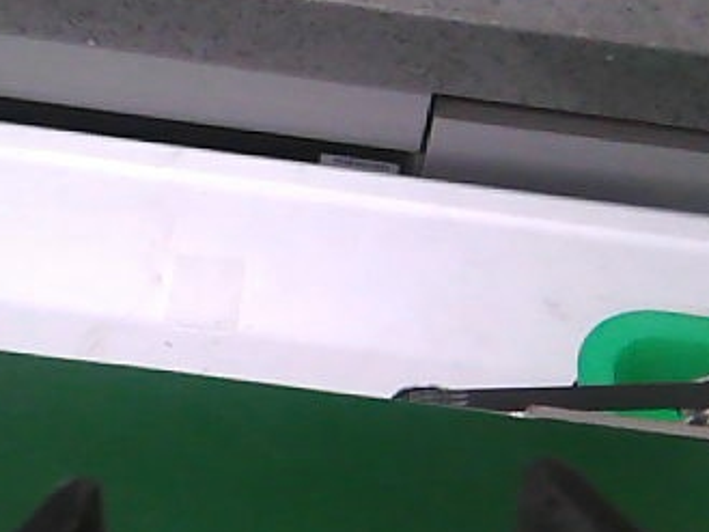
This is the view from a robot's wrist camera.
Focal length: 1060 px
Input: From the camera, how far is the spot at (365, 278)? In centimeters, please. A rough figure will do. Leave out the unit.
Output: 46
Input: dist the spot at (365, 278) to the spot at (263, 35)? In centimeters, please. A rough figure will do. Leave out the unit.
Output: 11
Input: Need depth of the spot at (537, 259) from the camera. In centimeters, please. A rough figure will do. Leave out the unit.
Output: 48
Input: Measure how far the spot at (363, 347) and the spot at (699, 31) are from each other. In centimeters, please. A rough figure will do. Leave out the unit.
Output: 19
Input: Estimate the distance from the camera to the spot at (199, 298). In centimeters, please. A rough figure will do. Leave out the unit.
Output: 44
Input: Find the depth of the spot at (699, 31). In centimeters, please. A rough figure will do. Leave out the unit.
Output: 45
